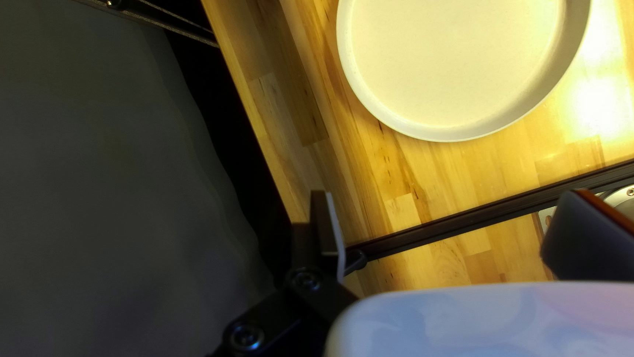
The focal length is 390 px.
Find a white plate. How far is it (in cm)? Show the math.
Pixel: (455, 62)
Opposite edges: (344, 70), (565, 70)
Apparent size = 565 - 344 = 221 px
Actual size ~ 22.5 cm
Distance = focal length * actual size / apparent size = 390 * 22.5 / 221 = 39.7 cm
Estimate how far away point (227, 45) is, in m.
0.461
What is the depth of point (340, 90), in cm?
45.9
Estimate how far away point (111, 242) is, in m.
0.410
